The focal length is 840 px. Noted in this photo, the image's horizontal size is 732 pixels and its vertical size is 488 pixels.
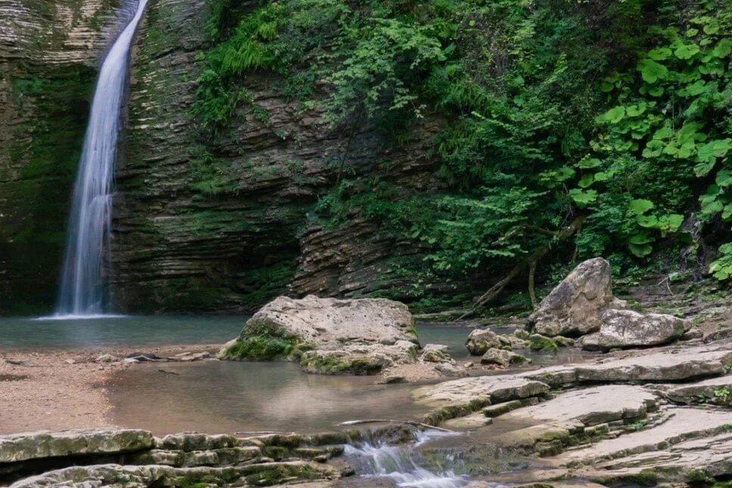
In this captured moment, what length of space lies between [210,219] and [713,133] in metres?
10.0

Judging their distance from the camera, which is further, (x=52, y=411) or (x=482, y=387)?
(x=482, y=387)

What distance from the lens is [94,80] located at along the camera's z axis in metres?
19.8

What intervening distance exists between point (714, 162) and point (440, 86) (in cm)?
535

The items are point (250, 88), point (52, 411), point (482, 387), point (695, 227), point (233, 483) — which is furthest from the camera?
point (250, 88)

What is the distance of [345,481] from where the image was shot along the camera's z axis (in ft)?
21.0

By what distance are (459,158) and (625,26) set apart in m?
4.00

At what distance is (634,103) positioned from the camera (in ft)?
52.8

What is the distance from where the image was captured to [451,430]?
25.3 feet

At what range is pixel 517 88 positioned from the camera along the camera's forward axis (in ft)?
55.9

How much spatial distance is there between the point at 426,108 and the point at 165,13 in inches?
298

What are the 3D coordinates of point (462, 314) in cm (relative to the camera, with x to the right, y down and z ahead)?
(180, 134, 1576)

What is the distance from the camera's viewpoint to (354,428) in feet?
24.2

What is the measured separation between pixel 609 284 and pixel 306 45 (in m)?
8.87

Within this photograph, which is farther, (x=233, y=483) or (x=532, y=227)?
(x=532, y=227)

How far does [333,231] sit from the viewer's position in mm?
17524

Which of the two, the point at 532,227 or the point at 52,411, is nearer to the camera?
the point at 52,411

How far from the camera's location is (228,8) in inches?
787

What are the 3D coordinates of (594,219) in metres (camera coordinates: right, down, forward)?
(4.07, -0.39, 15.25)

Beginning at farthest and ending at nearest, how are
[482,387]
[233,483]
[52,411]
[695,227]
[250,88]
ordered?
[250,88] > [695,227] > [482,387] > [52,411] > [233,483]

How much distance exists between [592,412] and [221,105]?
12.9 metres

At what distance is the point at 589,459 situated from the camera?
694 cm

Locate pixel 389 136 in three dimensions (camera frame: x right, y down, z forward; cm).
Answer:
(47, -214, 1760)
